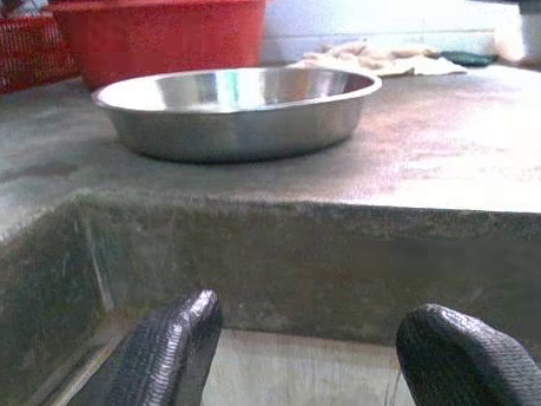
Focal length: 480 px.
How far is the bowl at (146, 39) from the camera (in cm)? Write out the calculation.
Physical size ≈ 21.1 cm
Endpoints: (68, 46), (262, 30)
Apparent size = √((262 - 68)² + (46 - 30)²) = 195 px
Depth = focal length × physical size / apparent size = 480 × 21.1 / 195 = 51.9 cm
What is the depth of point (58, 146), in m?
0.327
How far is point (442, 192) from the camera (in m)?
0.213
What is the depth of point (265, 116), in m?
0.241
